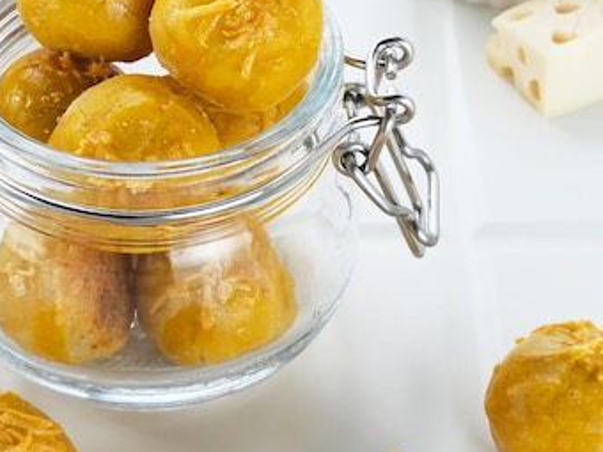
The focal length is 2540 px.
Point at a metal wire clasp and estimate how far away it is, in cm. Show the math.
Location: (389, 146)
Edges: (369, 52), (415, 256)
Size in the image = √((415 − 369)² + (256 − 52)²) = 209 px
True size ≈ 4.1 cm
Depth = focal length × true size / size in the image = 2540 × 4.1 / 209 = 49.8 cm
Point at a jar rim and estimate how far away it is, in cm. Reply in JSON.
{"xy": [66, 165], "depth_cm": 46.5}
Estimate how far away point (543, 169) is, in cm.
56.8
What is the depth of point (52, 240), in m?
0.484
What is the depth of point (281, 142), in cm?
47.0
